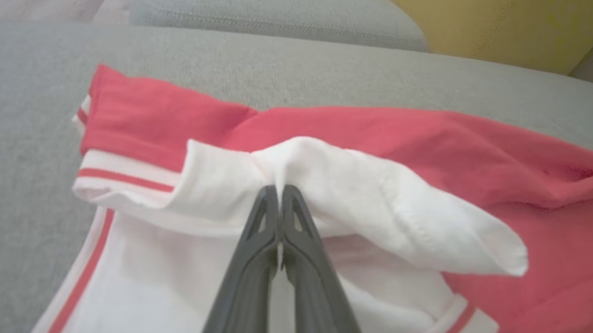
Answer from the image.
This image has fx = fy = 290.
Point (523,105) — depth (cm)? 29.4 centimetres
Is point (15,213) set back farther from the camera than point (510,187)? no
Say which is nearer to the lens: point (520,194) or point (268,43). point (520,194)
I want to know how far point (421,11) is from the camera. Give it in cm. 66.1 centimetres
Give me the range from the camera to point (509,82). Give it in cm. 34.3 centimetres
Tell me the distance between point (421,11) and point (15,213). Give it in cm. 76.9 centimetres
